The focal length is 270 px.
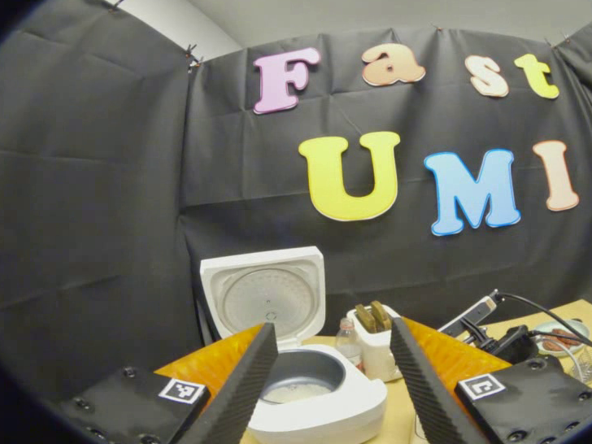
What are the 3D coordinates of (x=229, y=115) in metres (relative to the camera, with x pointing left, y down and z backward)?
(0.294, -0.500, -0.992)

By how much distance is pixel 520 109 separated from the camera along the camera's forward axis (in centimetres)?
67.1

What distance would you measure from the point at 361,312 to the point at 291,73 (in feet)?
3.442

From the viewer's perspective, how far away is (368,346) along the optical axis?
0.551m

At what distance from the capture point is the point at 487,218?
749 mm

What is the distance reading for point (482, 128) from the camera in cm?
74.1

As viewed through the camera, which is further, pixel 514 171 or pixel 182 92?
pixel 182 92

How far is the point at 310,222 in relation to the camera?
3.038 feet

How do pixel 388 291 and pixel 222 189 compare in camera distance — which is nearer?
pixel 388 291

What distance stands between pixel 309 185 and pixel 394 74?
62.4 centimetres

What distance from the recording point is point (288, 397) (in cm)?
50.3

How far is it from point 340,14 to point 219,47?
3.850 ft

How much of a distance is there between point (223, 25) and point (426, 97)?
7.522 ft

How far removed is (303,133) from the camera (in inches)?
36.47

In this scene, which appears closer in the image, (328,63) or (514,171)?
(514,171)

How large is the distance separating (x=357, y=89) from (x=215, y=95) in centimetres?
62.3

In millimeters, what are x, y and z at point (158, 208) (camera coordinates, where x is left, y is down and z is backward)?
(535, -50, -904)

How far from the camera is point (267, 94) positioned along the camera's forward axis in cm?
95.8

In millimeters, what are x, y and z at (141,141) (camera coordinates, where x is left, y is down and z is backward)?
(601, -327, -820)

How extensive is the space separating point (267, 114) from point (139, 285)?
87.9cm

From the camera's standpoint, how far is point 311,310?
23.17 inches
